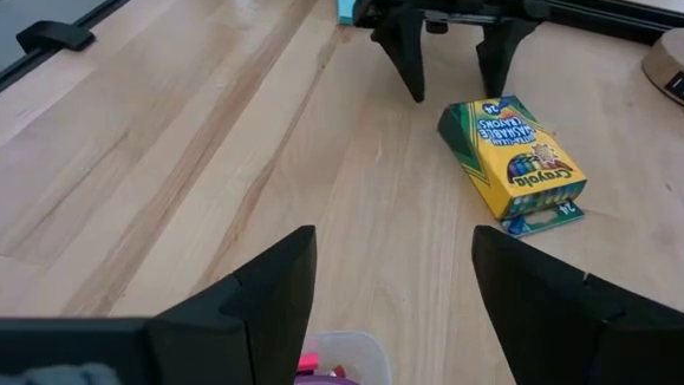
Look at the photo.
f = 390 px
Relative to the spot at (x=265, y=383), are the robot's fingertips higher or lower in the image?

higher

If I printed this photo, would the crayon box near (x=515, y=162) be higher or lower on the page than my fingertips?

higher

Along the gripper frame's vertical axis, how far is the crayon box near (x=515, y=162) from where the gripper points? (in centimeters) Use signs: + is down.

3

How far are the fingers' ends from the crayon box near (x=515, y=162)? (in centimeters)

20

